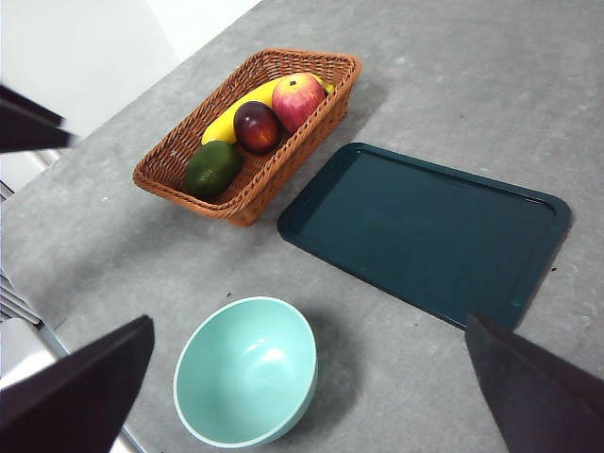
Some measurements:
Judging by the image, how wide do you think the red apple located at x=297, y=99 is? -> Roughly 0.069 meters.
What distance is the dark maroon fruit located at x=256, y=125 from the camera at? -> Roughly 0.530 meters.
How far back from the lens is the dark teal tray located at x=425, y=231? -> Roughly 0.430 meters.
